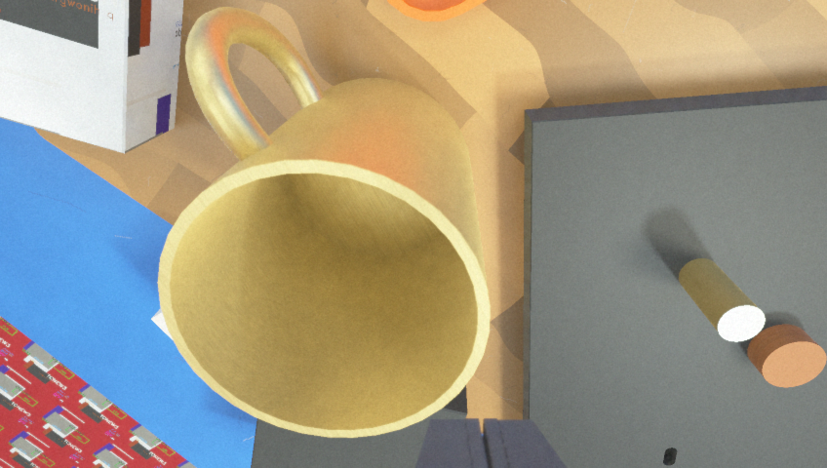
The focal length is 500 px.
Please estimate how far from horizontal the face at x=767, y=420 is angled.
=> ~0 degrees.
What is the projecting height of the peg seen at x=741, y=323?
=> ~3.5 cm.
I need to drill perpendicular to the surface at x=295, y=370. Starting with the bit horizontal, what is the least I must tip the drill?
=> ~0 degrees.
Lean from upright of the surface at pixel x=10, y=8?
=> ~90 degrees.
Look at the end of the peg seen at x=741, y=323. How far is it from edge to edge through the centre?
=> ~1.6 cm.
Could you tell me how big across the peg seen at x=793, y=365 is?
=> ~2.6 cm.
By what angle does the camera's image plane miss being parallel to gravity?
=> ~63 degrees.
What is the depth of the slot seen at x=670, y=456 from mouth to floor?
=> ~0.7 cm.
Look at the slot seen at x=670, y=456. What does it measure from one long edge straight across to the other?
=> ~0.6 cm.
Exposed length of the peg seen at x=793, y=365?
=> ~1.2 cm.
